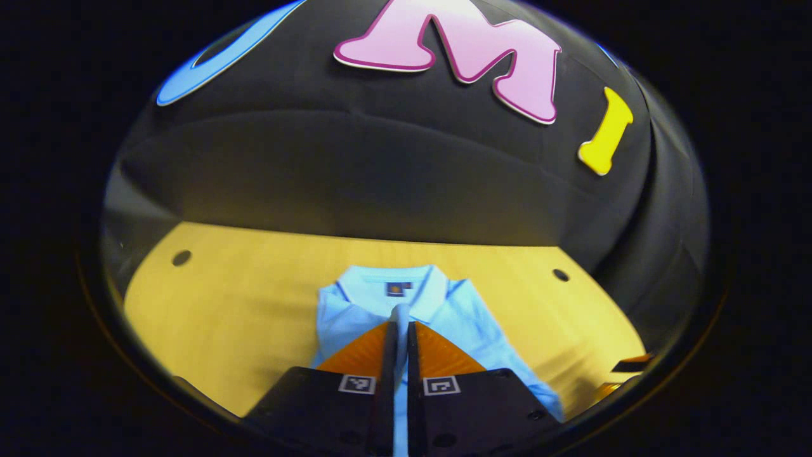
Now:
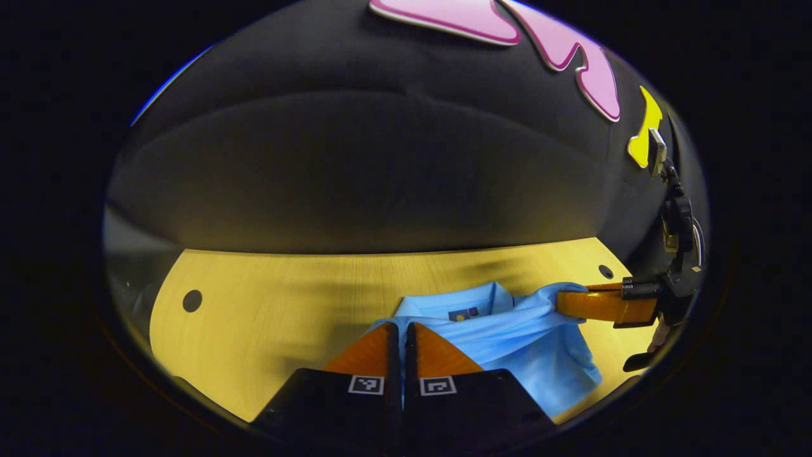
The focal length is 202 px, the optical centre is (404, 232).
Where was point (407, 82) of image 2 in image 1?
[354, 106]
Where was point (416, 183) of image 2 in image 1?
[362, 175]
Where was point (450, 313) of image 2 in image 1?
[388, 284]
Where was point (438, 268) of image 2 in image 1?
[388, 255]
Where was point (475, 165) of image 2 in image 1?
[405, 163]
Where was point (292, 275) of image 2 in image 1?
[268, 249]
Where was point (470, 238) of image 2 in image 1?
[415, 229]
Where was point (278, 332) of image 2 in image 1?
[246, 288]
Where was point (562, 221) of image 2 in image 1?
[509, 220]
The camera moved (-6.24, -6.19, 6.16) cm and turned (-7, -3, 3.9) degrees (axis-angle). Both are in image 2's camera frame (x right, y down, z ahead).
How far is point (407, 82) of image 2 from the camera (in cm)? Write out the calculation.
Match in image 1: (354, 106)
Lens distortion: too large to triangulate
Depth by eye ~ 10.6 cm
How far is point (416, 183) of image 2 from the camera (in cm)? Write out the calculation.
Match in image 1: (362, 175)
Lens distortion: too large to triangulate
Depth by eye ~ 19.0 cm
